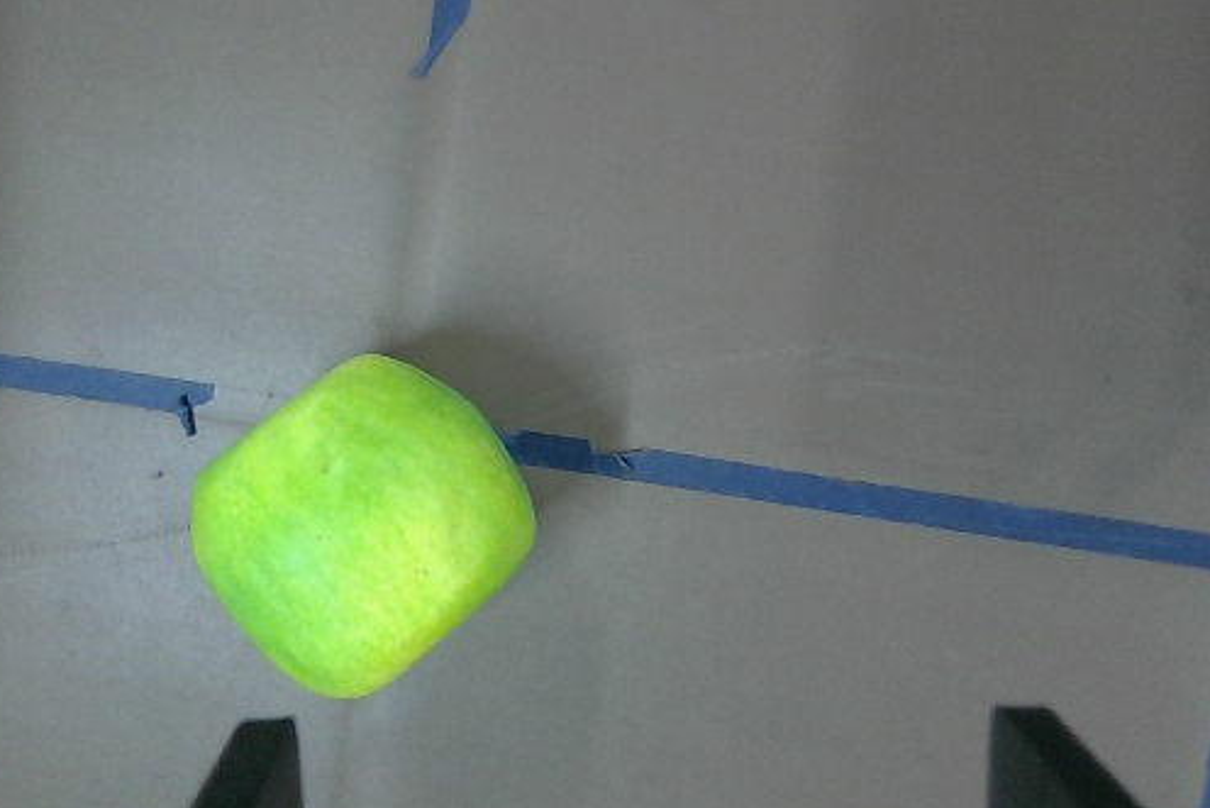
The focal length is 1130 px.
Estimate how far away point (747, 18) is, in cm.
30.2
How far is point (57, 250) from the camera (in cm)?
32.7
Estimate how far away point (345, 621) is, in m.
0.261
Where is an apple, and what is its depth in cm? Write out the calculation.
Pixel: (362, 523)
Edges: (239, 624), (486, 420)
Span in the image = sqrt((486 - 239)^2 + (624 - 420)^2) = 320 px
True span: about 7.6 cm
Distance from the camera = focal length * true span / span in the image = 1130 * 7.6 / 320 = 26.8 cm
